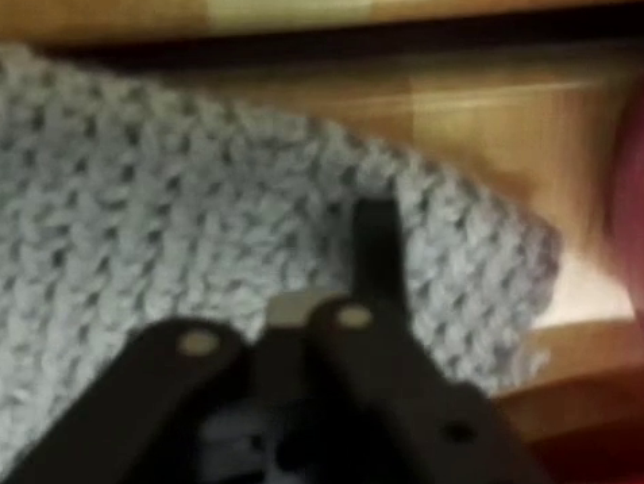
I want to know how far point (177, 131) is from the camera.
Roughly 14.9 centimetres

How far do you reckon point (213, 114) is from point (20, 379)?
Roughly 5.5 centimetres

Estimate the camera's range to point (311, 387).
Roughly 12.0 centimetres

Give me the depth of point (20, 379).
Roughly 16.7 centimetres

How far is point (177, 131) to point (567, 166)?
Roughly 7.4 centimetres

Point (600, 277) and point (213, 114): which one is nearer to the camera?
Point (213, 114)

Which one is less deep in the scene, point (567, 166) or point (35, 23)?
Point (35, 23)

